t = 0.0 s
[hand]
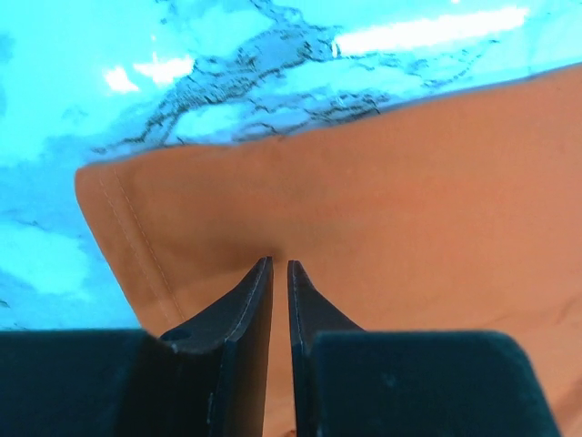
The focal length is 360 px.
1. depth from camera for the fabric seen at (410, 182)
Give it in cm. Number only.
15.3
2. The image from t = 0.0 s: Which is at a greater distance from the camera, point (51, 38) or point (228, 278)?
point (228, 278)
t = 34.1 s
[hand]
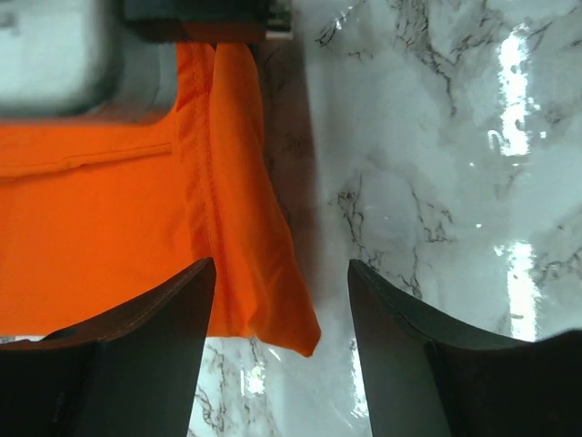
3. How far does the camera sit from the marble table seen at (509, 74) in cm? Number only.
16.3
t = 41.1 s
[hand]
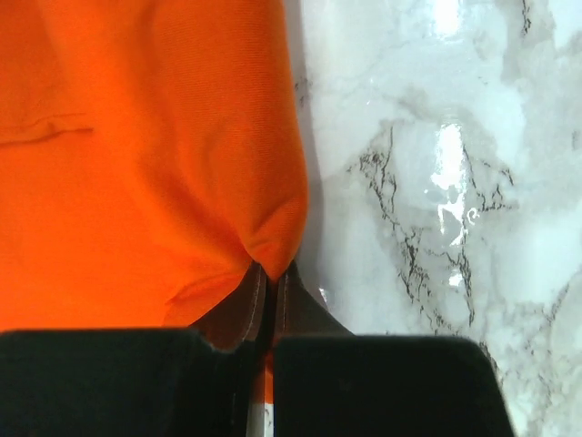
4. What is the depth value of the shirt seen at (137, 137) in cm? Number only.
14.8
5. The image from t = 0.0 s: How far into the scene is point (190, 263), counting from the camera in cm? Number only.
15.3
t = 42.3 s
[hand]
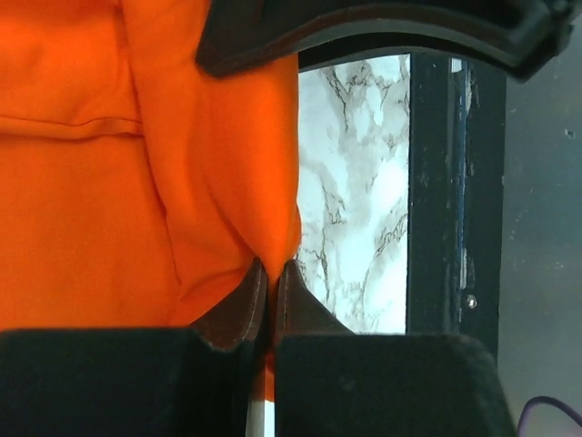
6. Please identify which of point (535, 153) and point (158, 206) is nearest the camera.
point (158, 206)
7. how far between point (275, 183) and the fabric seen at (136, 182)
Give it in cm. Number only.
7.4
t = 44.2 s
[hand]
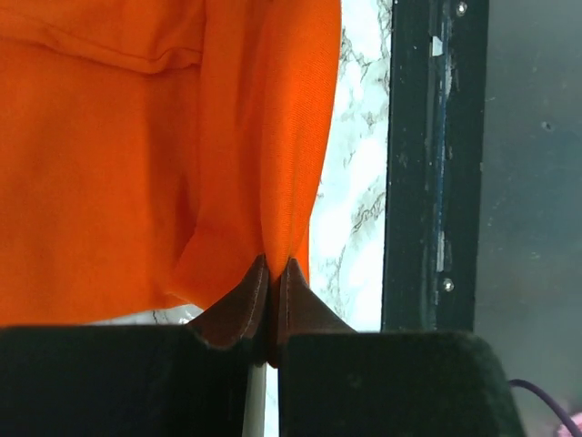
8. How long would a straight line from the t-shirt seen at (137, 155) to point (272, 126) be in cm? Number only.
7.9
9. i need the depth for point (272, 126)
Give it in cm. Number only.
12.1
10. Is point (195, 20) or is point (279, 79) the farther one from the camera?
point (195, 20)
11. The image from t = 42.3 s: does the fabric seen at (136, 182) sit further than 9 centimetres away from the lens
yes
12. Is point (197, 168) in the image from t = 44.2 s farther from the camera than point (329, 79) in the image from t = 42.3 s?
no
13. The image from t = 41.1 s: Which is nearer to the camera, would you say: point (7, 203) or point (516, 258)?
point (516, 258)
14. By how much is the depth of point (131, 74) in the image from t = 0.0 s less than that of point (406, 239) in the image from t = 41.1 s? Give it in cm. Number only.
2.4
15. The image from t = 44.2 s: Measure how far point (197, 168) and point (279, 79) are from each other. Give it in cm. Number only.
7.3
